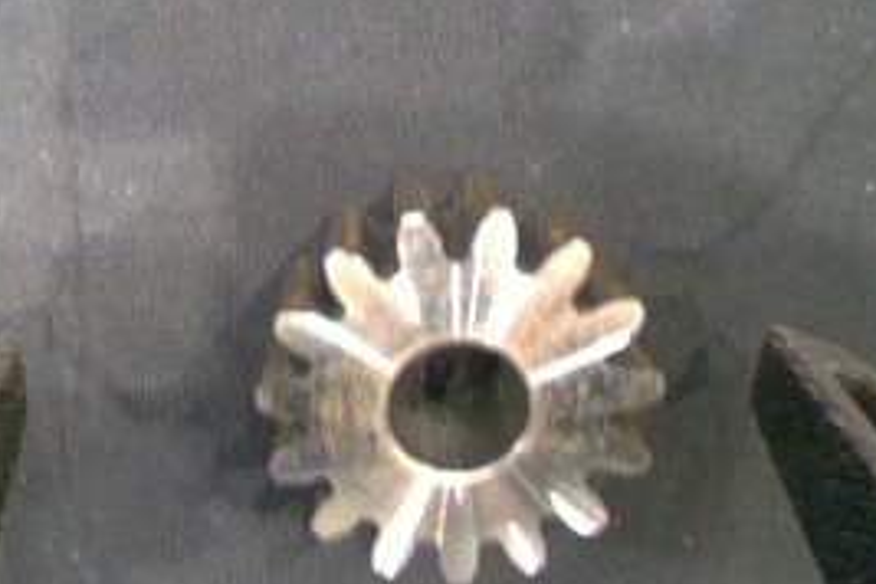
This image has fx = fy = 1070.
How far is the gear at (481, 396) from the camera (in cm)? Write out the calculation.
True size ≈ 4.1 cm
Opposite edges: (260, 396), (661, 396)
Size in the image = 661 − 260 = 401 px
Distance = focal length × true size / size in the image = 1070 × 4.1 / 401 = 10.9 cm
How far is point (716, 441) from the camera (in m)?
0.14
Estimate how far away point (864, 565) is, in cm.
9.8
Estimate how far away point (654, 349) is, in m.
0.13
